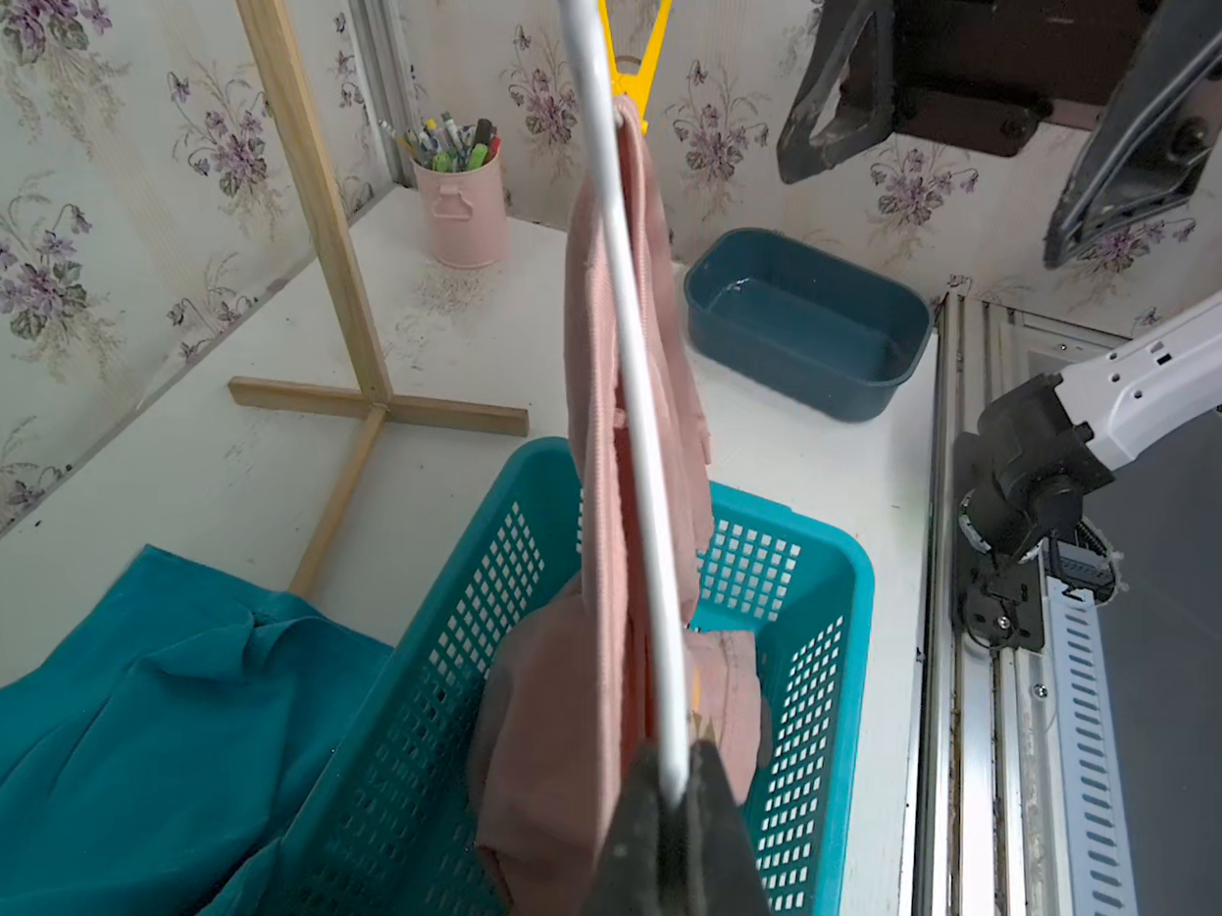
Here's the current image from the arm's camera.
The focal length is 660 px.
- The dark blue tub at (812, 324), length end to end? Give it in metres. Reply in plain English.
- End to end, the dark blue tub at (812, 324) spans about 0.257 metres.
